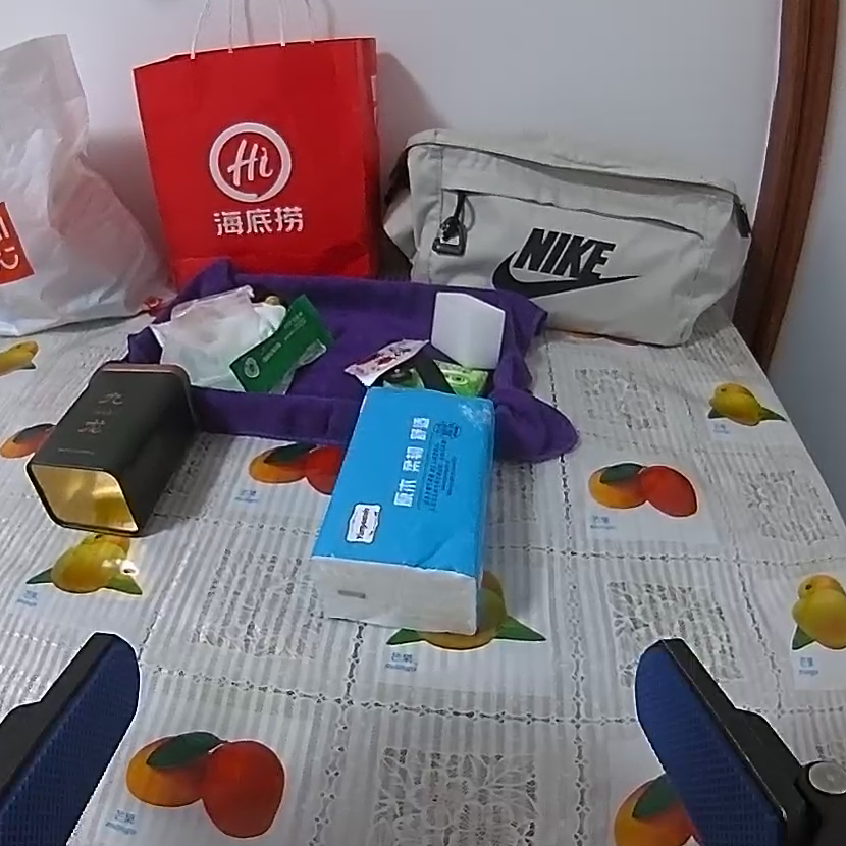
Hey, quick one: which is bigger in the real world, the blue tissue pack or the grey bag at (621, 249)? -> The grey bag.
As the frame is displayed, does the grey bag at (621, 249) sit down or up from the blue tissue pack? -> Up.
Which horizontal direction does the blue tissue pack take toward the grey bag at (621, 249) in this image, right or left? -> Right.
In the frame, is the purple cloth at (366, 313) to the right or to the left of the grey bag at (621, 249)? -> Left.
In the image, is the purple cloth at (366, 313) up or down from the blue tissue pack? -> Up.
